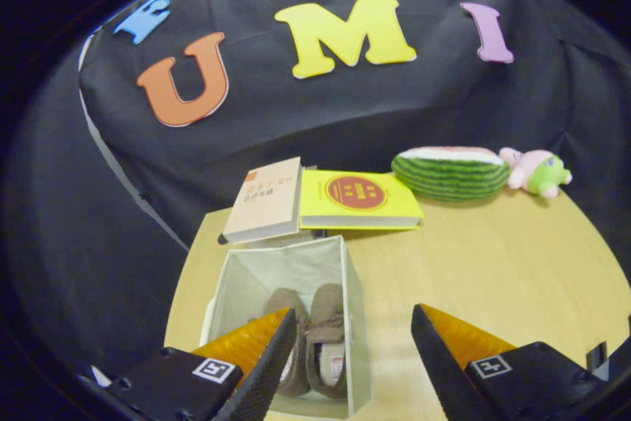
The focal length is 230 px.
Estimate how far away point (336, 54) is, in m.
0.464
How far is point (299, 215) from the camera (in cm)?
43.7
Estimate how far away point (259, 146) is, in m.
0.629
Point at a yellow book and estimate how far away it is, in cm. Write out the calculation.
Location: (351, 201)
Edges: (300, 199), (415, 199)
Size in pixels = 415 - 300 = 115 px
Real size: about 25.8 cm
Distance from the camera = focal length * real size / size in pixels = 230 * 25.8 / 115 = 51.6 cm
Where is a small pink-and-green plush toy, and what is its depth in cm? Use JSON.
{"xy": [537, 172], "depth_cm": 41.3}
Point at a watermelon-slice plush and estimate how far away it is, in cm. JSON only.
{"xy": [454, 173], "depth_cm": 46.1}
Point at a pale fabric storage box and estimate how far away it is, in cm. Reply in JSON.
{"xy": [299, 266], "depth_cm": 34.8}
